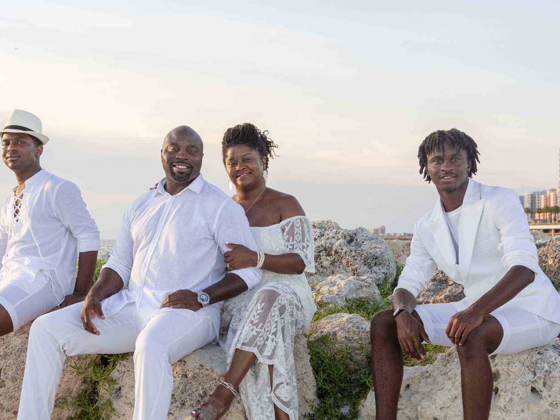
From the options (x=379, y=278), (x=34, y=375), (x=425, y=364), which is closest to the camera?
(x=34, y=375)

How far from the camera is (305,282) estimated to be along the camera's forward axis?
501 cm

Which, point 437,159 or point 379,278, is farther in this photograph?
point 379,278

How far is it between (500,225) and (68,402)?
10.2 feet

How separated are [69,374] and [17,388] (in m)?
0.37

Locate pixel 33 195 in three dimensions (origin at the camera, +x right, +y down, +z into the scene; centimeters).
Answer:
(-182, -10, 518)

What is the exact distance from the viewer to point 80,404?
4827 millimetres

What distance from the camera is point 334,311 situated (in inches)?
275

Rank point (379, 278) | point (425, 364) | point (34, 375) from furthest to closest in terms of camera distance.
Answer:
1. point (379, 278)
2. point (425, 364)
3. point (34, 375)

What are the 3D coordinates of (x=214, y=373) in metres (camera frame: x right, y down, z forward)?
(-0.43, 1.07, 4.61)

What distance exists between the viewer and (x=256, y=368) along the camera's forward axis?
4.53 meters

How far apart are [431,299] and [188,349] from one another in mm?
2923

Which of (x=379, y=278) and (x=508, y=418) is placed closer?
(x=508, y=418)

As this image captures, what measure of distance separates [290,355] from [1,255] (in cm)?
242

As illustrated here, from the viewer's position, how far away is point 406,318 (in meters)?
4.48

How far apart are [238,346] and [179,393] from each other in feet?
1.83

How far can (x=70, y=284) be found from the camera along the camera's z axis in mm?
5195

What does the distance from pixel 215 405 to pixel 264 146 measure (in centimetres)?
208

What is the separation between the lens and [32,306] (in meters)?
4.79

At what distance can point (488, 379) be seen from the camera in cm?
421

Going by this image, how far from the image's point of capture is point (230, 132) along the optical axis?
5.31m

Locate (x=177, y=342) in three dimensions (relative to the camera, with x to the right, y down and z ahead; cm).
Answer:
(-62, 81, 428)
